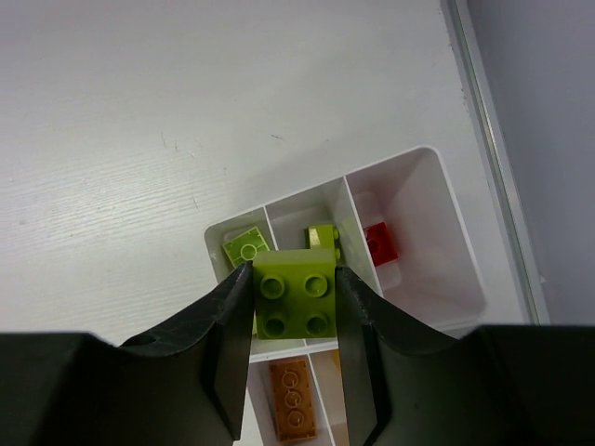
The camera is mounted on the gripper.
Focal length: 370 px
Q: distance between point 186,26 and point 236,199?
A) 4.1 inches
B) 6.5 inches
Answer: B
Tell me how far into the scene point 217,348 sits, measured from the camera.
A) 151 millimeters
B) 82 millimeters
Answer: B
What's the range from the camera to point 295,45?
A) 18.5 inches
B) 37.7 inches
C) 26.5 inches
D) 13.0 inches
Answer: D
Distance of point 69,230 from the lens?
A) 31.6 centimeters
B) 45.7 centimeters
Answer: A
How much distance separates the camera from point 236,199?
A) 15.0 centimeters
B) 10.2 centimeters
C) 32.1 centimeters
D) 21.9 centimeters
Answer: C
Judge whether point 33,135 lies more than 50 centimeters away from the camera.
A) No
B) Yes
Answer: A
